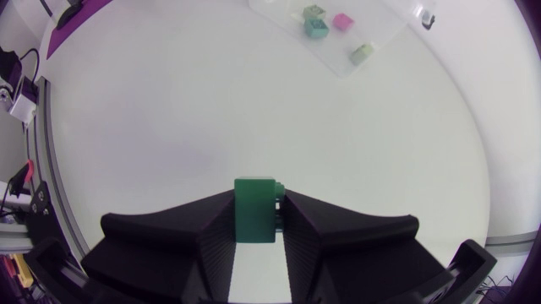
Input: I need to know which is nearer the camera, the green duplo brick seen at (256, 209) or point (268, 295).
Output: green duplo brick seen at (256, 209)
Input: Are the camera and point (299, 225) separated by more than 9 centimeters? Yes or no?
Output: no
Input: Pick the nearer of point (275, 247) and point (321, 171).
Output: point (275, 247)
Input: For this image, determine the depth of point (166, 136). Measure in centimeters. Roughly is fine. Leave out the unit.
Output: 22
